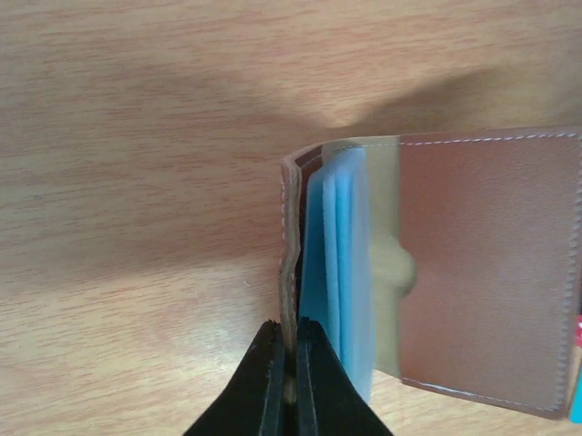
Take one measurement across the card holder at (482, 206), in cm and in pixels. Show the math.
Physical size ≈ 9.8 cm
Opposite edges: (426, 389), (433, 134)
Size in pixels = √((433 − 426)² + (389 − 134)²) = 255 px
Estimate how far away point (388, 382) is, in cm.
16.5
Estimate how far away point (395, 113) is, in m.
0.15
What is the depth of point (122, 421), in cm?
15.0
